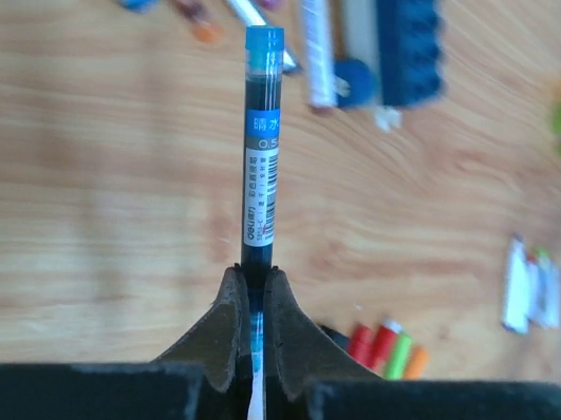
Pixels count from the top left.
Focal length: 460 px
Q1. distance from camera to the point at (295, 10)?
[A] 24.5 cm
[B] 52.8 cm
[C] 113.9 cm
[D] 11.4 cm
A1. A

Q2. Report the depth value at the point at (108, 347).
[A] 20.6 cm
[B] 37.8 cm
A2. A

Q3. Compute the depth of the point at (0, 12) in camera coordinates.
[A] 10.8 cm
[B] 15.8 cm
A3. B

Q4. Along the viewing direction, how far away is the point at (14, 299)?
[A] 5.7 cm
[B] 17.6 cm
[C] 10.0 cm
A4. B

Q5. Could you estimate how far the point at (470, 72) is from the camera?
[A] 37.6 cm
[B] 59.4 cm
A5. A

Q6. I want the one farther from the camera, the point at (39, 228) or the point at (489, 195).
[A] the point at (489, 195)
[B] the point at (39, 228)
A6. A

